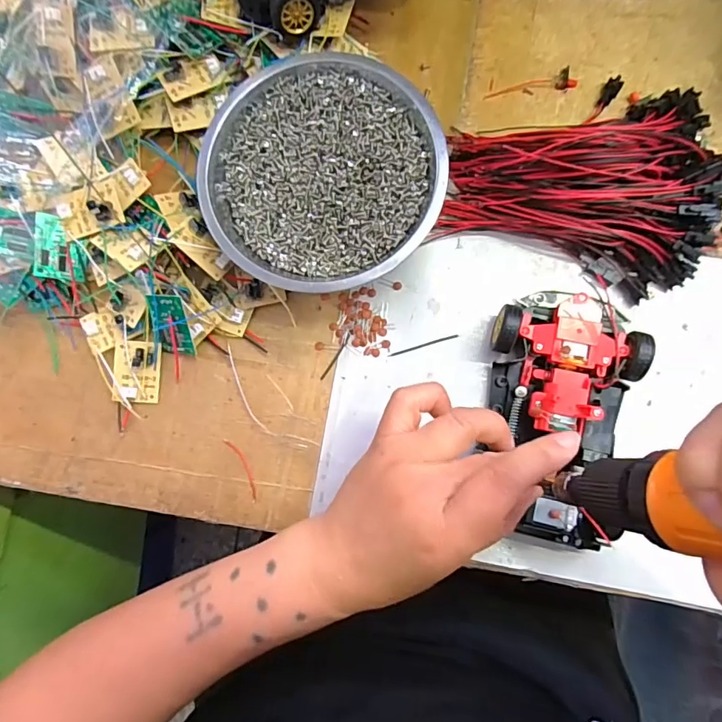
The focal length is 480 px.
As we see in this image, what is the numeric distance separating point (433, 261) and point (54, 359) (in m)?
0.27

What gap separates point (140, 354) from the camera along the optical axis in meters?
0.31

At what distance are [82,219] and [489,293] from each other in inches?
10.43

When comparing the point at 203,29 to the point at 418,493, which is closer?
the point at 418,493

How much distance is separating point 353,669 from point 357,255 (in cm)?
24.9

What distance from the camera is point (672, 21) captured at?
325 mm

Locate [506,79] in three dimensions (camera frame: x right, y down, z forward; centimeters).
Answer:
(9.9, -19.2, 32.8)

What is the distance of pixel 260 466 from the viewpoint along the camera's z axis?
30.8 centimetres

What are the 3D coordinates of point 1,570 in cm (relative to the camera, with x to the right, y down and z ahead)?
(-32.2, 18.8, 42.1)

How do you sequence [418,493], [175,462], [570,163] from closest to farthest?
[418,493] → [570,163] → [175,462]

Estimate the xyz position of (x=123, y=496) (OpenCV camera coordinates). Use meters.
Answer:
(-0.157, 0.090, 0.312)

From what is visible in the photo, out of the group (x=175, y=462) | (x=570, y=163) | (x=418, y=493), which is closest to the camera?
(x=418, y=493)

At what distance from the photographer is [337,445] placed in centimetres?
30.6

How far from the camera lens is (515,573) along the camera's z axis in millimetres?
291

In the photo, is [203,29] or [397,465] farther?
[203,29]

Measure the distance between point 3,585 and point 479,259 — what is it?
49.8 centimetres

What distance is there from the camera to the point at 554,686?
1.031 ft

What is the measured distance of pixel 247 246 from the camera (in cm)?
29.1

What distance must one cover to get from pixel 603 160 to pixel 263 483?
0.28 metres

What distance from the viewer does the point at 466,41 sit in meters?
0.33

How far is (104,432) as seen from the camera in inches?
12.41

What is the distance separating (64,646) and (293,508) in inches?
5.40
